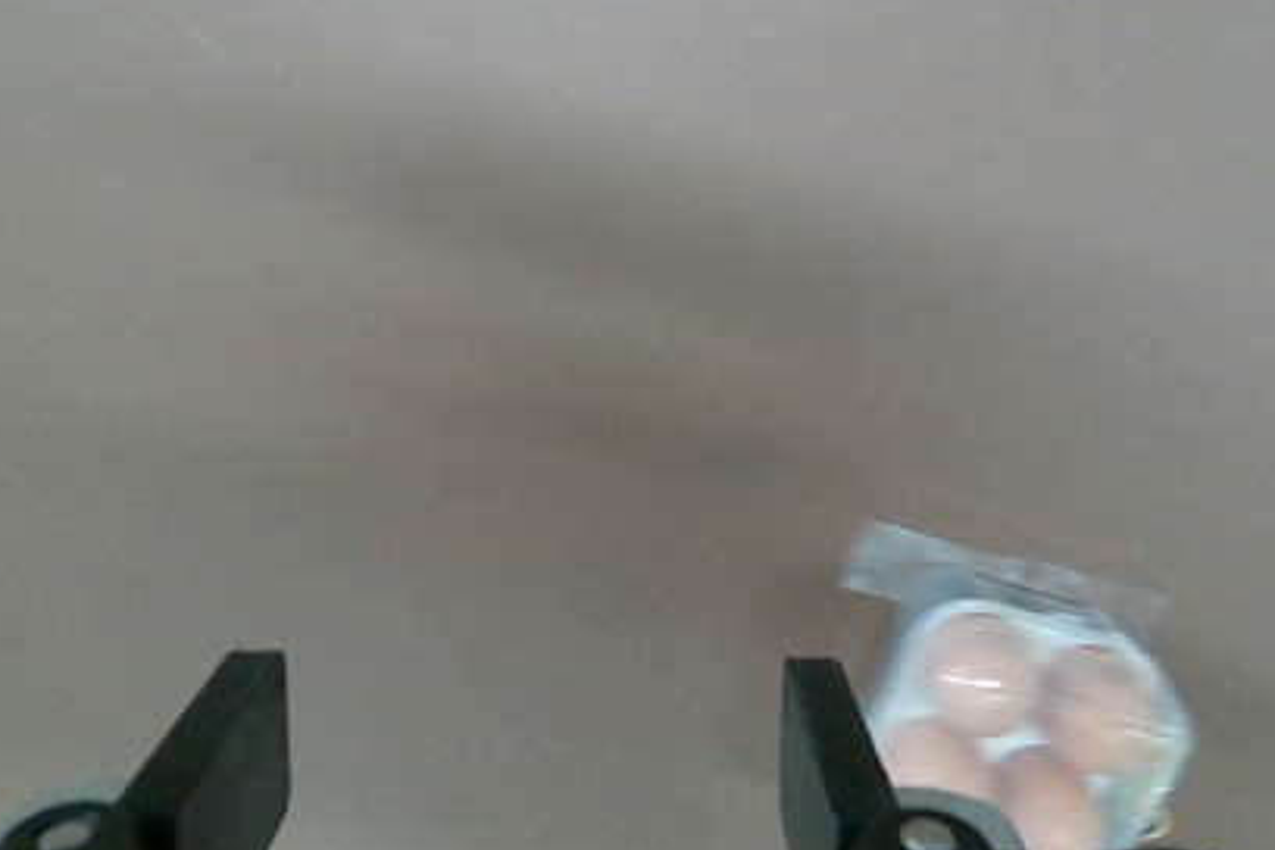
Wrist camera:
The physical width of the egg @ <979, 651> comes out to 3.9 cm.
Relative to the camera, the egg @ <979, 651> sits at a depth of 44.4 cm.
